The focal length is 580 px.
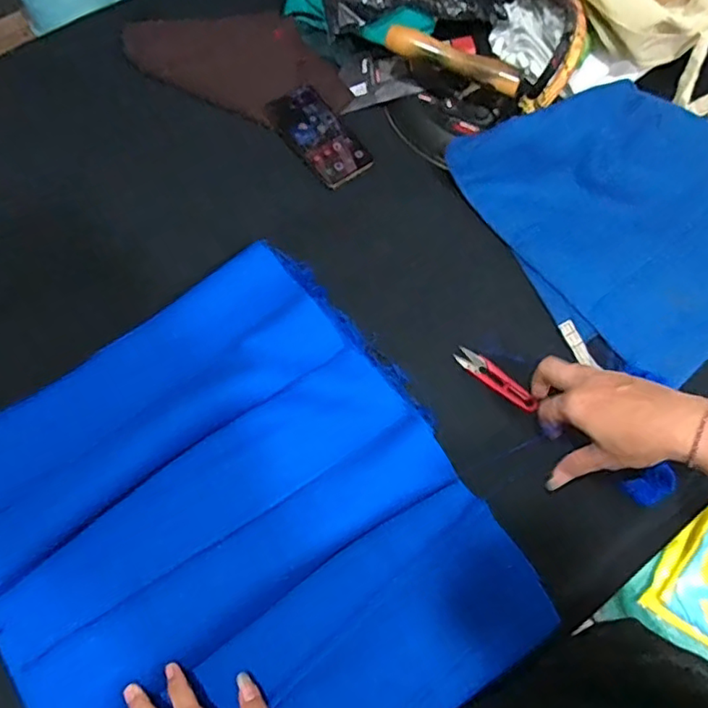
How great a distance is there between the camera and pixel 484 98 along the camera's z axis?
2.404 ft

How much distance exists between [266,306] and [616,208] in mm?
430

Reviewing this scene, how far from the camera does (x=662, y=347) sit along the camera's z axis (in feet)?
2.08

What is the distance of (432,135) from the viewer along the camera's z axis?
2.481 ft

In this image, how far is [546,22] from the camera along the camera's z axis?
2.332ft

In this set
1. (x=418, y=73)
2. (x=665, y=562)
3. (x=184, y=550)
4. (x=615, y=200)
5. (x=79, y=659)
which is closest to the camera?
(x=79, y=659)

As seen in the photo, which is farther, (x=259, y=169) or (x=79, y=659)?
(x=259, y=169)

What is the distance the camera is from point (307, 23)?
2.711ft

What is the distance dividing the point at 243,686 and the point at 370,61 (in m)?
0.76

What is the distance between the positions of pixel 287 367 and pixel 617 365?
1.181 feet

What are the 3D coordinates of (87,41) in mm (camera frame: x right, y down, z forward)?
(-407, -477, 880)

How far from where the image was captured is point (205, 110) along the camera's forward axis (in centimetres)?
82.8

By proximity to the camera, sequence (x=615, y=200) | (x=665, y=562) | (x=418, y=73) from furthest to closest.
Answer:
(x=665, y=562), (x=418, y=73), (x=615, y=200)

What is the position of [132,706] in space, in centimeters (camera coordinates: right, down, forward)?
(-19.0, 30.1, 49.3)

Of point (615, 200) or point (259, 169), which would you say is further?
point (259, 169)

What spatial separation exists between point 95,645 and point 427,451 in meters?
0.36

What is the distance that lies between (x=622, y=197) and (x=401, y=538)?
0.47 meters

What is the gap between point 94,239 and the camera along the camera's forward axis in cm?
88.6

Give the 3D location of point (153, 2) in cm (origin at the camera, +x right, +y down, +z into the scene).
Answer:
(-32.7, -57.2, 93.7)

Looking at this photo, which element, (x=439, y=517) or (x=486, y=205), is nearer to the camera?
(x=439, y=517)

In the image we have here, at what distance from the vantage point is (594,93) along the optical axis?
27.81 inches

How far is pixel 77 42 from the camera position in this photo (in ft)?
2.91

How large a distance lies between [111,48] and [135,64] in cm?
4.4
